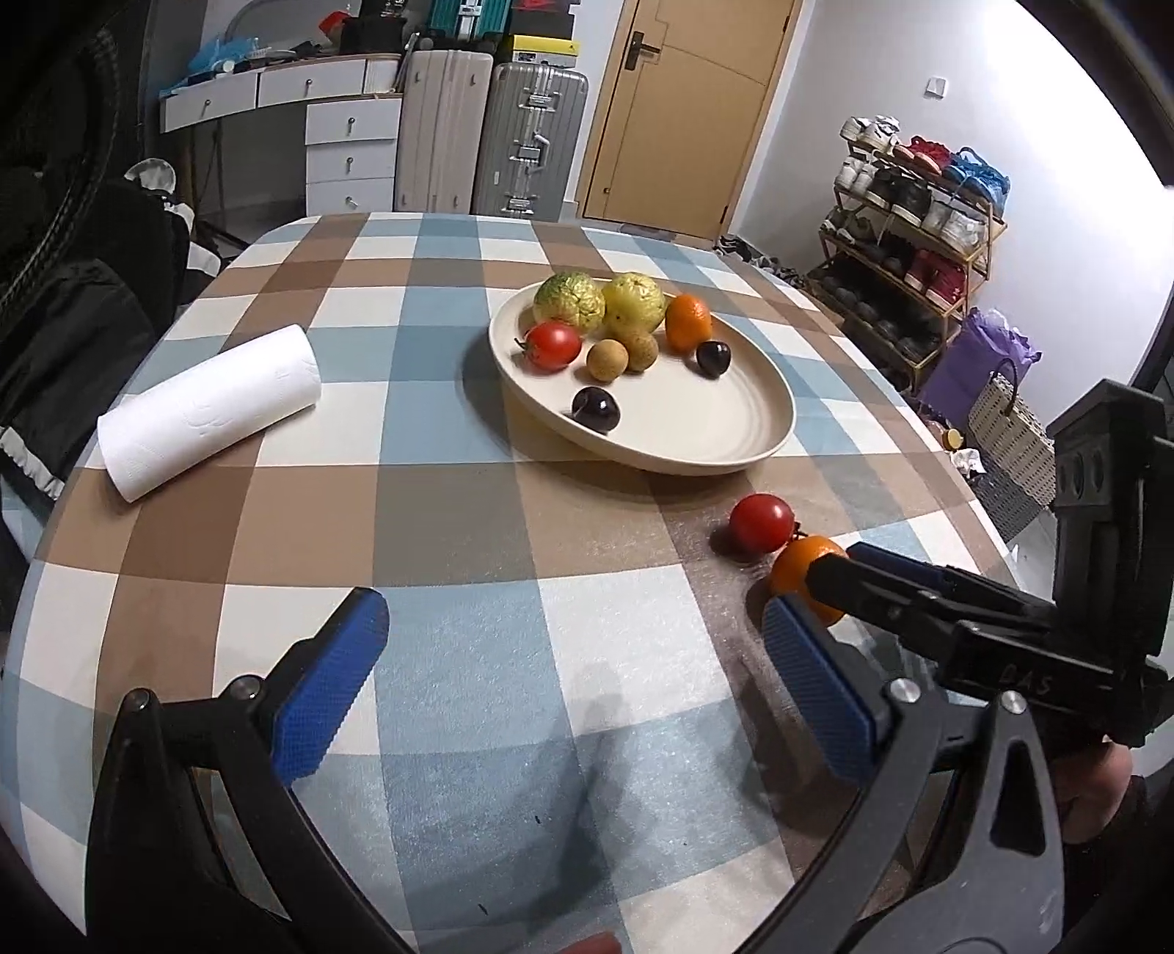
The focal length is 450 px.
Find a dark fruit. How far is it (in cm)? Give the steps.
Location: (593, 409)
Endpoints: (574, 397), (619, 420)
Span in the image = sqrt((619 - 574)^2 + (420 - 397)^2) = 51 px
Real span: about 2.5 cm
Distance from the camera = focal length * real span / span in the image = 450 * 2.5 / 51 = 22.1 cm
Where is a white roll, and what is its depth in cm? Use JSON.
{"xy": [213, 412], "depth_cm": 15.5}
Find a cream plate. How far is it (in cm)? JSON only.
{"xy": [682, 422], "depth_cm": 26.0}
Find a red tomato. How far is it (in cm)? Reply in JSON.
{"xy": [760, 521], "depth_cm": 18.8}
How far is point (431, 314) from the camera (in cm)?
29.4
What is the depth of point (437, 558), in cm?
16.9
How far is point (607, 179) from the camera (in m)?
1.934
